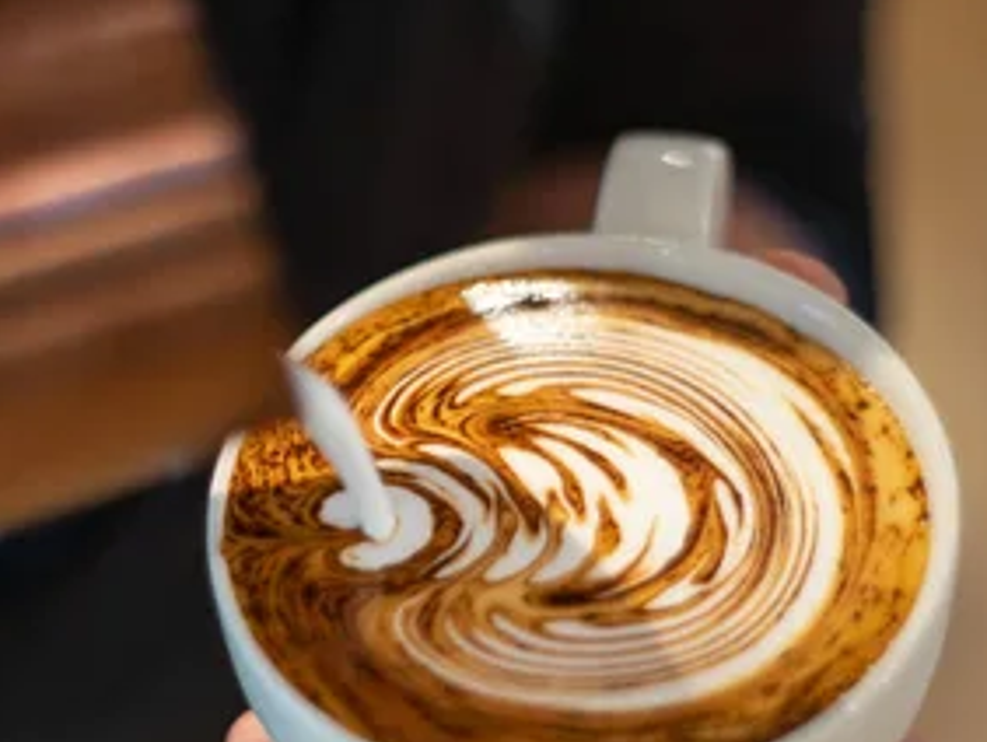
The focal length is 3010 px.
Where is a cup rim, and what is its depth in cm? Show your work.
Location: (715, 281)
Opposite edges: (211, 568), (946, 435)
Apparent size = √((946 − 211)² + (568 − 435)²) = 747 px
Real size ≈ 10.4 cm
Depth = focal length × real size ÷ apparent size = 3010 × 10.4 ÷ 747 = 41.9 cm
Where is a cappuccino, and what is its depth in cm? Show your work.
Location: (579, 530)
Opposite edges: (222, 551), (929, 516)
Apparent size = √((929 − 222)² + (551 − 516)²) = 708 px
Real size ≈ 9.5 cm
Depth = focal length × real size ÷ apparent size = 3010 × 9.5 ÷ 708 = 40.4 cm
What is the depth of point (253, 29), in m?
0.484
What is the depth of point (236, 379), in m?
0.327
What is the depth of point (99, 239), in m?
0.316
